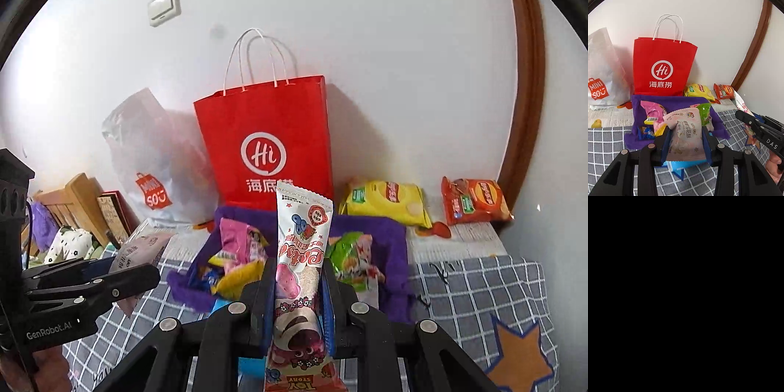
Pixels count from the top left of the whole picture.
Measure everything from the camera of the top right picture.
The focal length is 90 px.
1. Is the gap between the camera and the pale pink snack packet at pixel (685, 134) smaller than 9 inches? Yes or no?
yes
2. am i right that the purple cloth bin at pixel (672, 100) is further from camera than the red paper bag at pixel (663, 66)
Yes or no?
yes
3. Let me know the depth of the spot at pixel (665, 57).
around 12.2 inches
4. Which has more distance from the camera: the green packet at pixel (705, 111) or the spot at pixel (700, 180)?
the green packet at pixel (705, 111)
